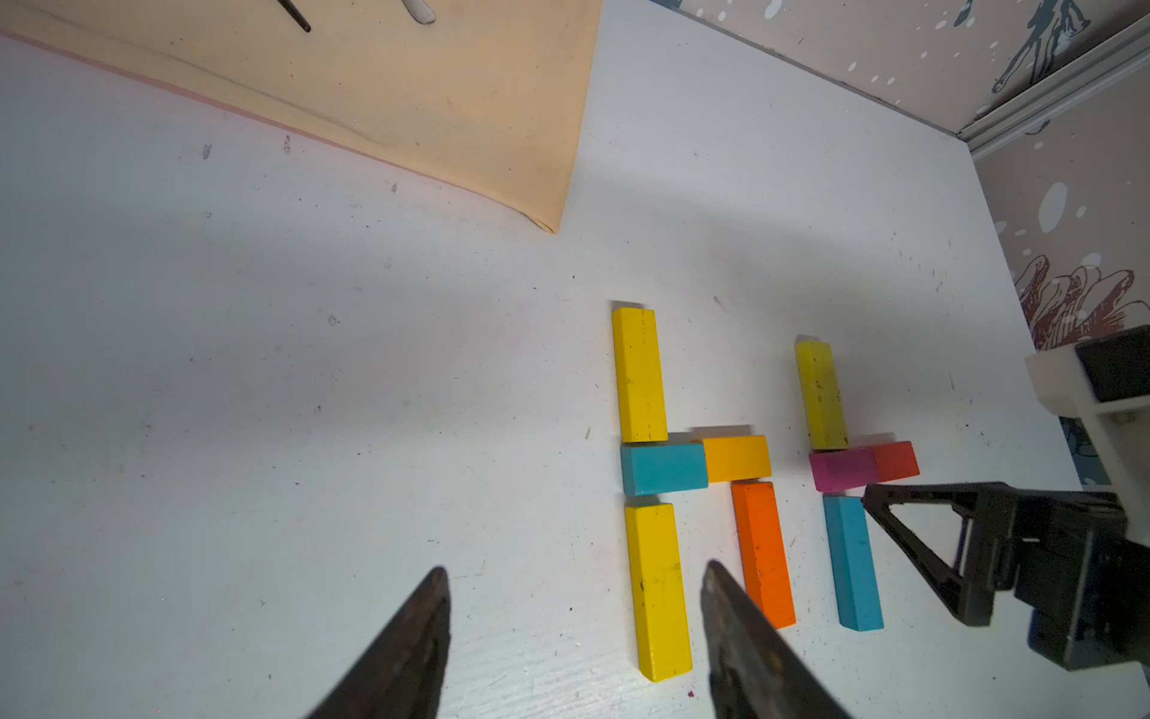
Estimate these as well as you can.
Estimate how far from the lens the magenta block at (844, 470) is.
336 mm
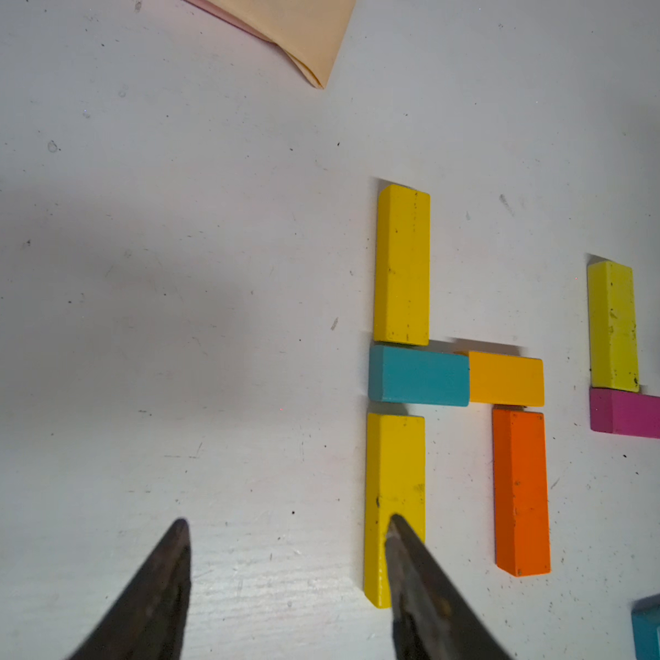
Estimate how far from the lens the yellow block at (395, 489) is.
199 mm
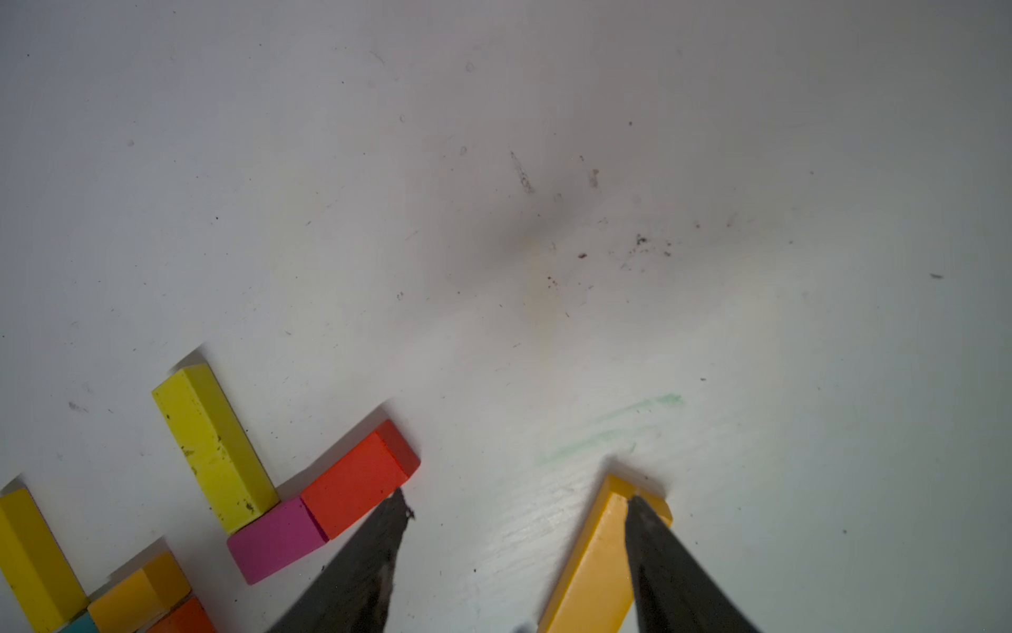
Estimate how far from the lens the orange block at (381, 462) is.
177 mm
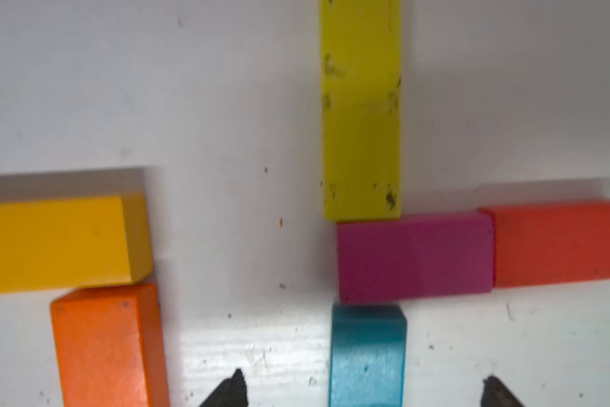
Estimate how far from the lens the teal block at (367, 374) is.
127 mm
